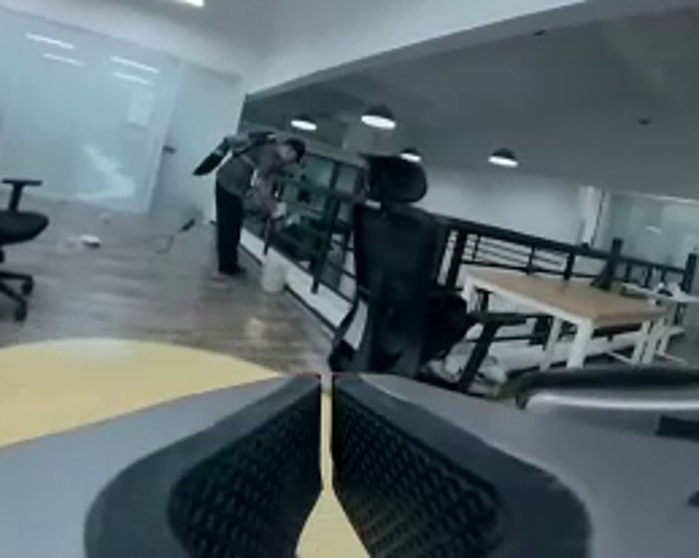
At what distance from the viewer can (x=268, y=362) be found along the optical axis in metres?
2.34

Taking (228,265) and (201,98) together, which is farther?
(201,98)

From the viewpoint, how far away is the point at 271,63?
494.4 cm

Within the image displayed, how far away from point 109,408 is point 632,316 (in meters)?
2.27

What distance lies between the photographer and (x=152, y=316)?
7.961 ft

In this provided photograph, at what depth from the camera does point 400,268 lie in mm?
1360

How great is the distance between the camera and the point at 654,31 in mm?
3257

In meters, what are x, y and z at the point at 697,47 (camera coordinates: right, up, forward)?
(3.871, 2.255, 3.215)

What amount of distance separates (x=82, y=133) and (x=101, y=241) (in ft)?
7.34

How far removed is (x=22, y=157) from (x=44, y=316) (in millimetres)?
3990

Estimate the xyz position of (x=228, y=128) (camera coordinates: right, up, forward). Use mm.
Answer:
(-1832, 2223, 5645)

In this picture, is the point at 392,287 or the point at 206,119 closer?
the point at 392,287

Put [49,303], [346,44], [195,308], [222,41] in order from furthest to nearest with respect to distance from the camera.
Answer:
[222,41] → [346,44] → [195,308] → [49,303]

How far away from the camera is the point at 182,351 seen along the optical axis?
0.66 m

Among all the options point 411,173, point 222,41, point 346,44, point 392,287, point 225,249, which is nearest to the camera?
point 411,173

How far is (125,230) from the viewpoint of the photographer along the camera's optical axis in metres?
4.25

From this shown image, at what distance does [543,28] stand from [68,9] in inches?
226.56

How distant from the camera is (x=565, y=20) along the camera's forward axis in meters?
1.69

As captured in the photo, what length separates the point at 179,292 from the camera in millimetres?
2988

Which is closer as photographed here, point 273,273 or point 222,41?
point 273,273

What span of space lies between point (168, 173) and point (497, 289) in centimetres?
494.8

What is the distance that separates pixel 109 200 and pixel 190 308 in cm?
347.5

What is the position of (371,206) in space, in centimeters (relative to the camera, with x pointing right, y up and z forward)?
(7.7, 25.1, 140.9)
